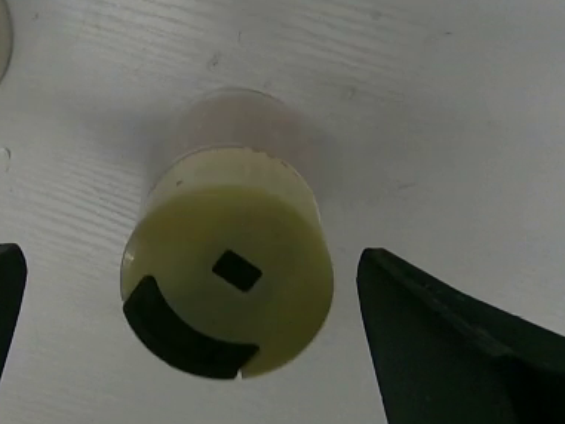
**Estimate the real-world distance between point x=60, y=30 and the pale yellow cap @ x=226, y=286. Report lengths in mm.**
About 134 mm.

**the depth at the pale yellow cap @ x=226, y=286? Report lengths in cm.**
About 12.4 cm.

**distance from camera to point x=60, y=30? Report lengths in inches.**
About 8.0 in.

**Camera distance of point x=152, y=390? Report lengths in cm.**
About 25.1 cm.

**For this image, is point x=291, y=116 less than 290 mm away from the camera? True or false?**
True.

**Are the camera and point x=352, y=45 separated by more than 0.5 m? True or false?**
False.

